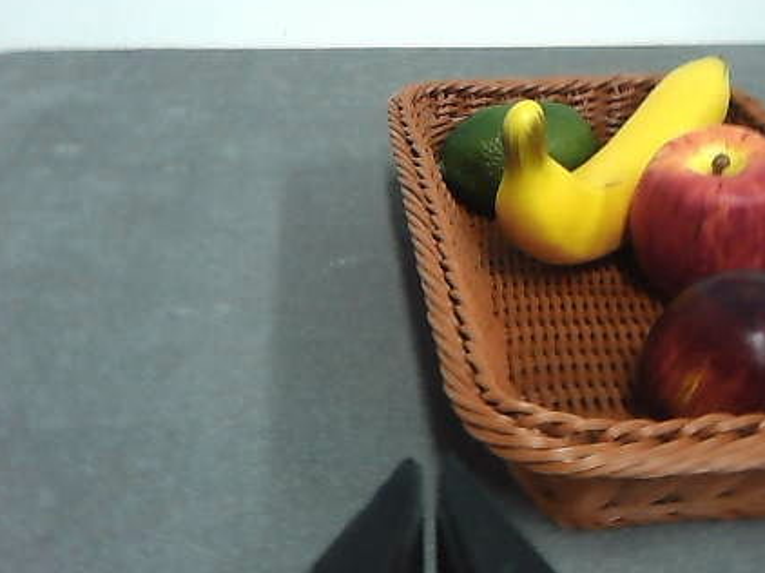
Operator: Is it wrong to say that the red apple sits right of the green fruit located at column 483, row 155 from the camera's point of view?
Robot: No.
Operator: To centre the yellow banana in the shot, which way should the camera pan, left or right?
Robot: Right.
Operator: A hand sweeping in sideways from the right side of the frame would come level with which one first, the plum or the green fruit located at column 483, row 155?
Robot: The plum.
Operator: Would packing the red apple away shrink the tally of items left of the gripper in the camera's view?
Robot: No.
Operator: If the two objects were actually the same size, which would look smaller in the image, the yellow banana or the plum?
Robot: The yellow banana.
